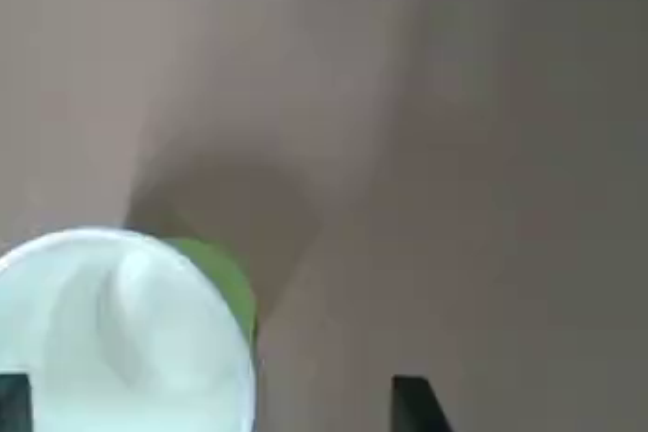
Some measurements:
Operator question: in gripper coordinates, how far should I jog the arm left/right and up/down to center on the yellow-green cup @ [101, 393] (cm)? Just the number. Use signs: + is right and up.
-3.9, -2.9
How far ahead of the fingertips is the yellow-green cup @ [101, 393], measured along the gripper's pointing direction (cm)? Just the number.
6.2
